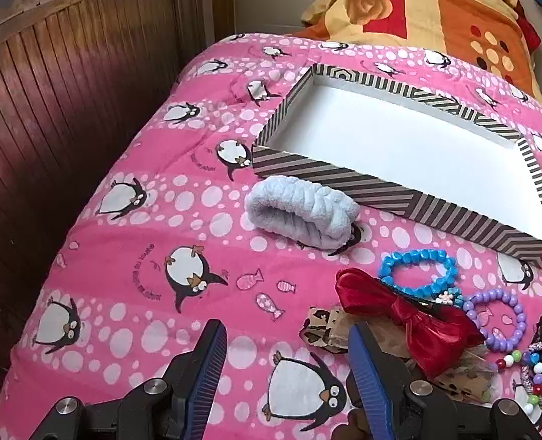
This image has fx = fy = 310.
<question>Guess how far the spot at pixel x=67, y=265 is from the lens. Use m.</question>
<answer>0.229 m.</answer>
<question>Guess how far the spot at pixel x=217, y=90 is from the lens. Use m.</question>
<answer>0.391 m.</answer>
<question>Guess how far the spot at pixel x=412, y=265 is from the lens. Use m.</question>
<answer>0.232 m.</answer>
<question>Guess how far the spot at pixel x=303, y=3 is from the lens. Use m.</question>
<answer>0.681 m.</answer>
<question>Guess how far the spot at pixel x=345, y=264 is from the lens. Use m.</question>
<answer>0.233 m.</answer>
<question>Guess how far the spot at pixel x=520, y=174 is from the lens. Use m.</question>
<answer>0.311 m.</answer>
